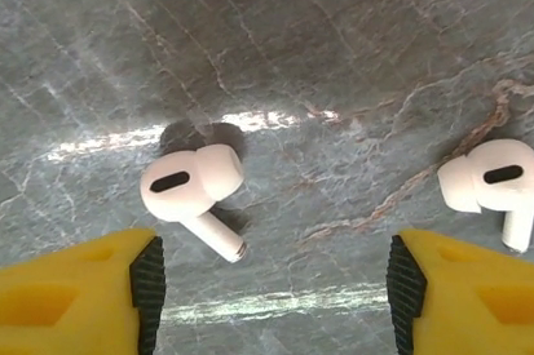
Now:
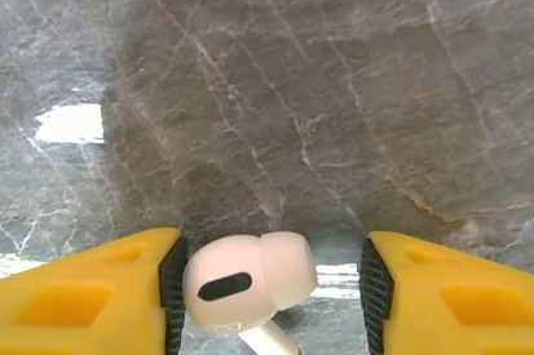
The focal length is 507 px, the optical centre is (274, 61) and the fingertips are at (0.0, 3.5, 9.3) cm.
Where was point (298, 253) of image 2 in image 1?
[228, 160]
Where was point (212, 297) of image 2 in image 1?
[160, 189]
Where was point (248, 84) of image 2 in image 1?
[170, 32]
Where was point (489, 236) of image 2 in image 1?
[371, 130]
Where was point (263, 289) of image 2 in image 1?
[200, 186]
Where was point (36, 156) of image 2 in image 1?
[25, 111]
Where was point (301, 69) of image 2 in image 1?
[205, 15]
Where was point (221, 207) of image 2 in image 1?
[167, 132]
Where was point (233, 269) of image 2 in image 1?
[175, 169]
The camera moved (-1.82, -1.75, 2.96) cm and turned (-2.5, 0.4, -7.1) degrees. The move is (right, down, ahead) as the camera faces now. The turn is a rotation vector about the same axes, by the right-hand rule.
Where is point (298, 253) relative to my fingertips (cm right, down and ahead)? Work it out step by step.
Match in image 1: (228, 160)
Lens distortion: small
Without the rotation = (228, 160) rotated by (2.5, -0.4, 7.1) degrees = (214, 131)
Parallax in y = 131 - 253 = -122 px
Pixels from centre = 131 - 61 = 70 px
Depth = (focal length × move down - pixels from centre × move ahead) / parallax = (507 × (-1.75) - 70 × 2.96) / (-122) = (-887.25 - 207.2) / (-122) = -1094.45 / (-122) = 9.0 cm
Right of the camera = (x - centre x) × depth / focal length = (298 - 274) × 9.0 / 507 = 0.4 cm
Down from the camera = (y - centre y) × depth / focal length = (253 - 61) × 9.0 / 507 = 3.4 cm
Offset = (right, down, depth) - fingertips = (0.4, 3.4, 9.0) - (0.0, 3.5, 9.3) = (0.4, -0.1, -0.3) cm
Between the fingers? yes
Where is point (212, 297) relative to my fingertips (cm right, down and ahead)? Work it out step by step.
Match in image 1: (160, 189)
Lens distortion: small
Without the rotation = (160, 189) rotated by (2.5, -0.4, 7.1) degrees = (144, 151)
Parallax in y = 151 - 297 = -146 px
Pixels from centre = 151 - 61 = 90 px
Depth = (focal length × move down - pixels from centre × move ahead) / parallax = (507 × (-1.75) - 90 × 2.96) / (-146) = (-887.25 - 266.4) / (-146) = -1153.65 / (-146) = 7.9 cm
Right of the camera = (x - centre x) × depth / focal length = (212 - 274) × 7.9 / 507 = -1.0 cm
Down from the camera = (y - centre y) × depth / focal length = (297 - 61) × 7.9 / 507 = 3.7 cm
Offset = (right, down, depth) - fingertips = (-1.0, 3.7, 7.9) - (0.0, 3.5, 9.3) = (-1.0, 0.2, -1.4) cm
Between the fingers? yes
